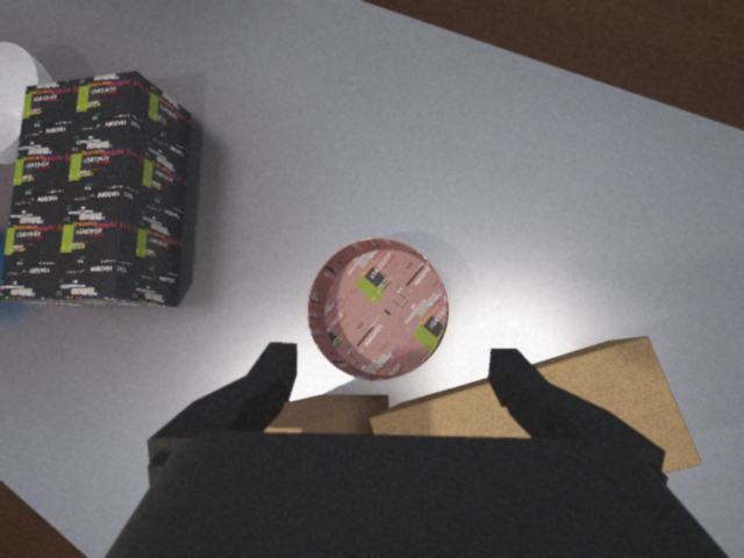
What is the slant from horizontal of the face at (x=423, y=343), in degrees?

approximately 0 degrees

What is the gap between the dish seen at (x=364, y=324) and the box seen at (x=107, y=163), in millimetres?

approximately 134 mm

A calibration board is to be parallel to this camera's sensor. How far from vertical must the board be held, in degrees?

approximately 74 degrees

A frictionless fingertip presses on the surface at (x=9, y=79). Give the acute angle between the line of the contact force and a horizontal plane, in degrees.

approximately 33 degrees

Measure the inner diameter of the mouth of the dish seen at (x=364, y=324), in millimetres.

approximately 97 mm

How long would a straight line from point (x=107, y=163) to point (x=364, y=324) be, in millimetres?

approximately 229 mm

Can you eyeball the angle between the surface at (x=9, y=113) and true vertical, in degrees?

approximately 44 degrees

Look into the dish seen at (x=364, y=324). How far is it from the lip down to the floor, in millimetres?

approximately 31 mm

